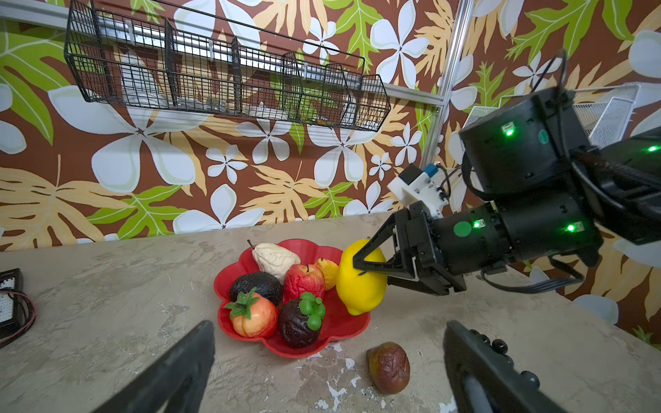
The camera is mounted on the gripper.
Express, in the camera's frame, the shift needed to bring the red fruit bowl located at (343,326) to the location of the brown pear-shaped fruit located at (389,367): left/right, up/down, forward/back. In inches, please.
2.0 right, 0.5 down, 2.8 back

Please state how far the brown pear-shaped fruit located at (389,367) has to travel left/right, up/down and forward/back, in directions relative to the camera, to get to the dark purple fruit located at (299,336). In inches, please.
4.4 left, 0.9 up, 0.9 forward

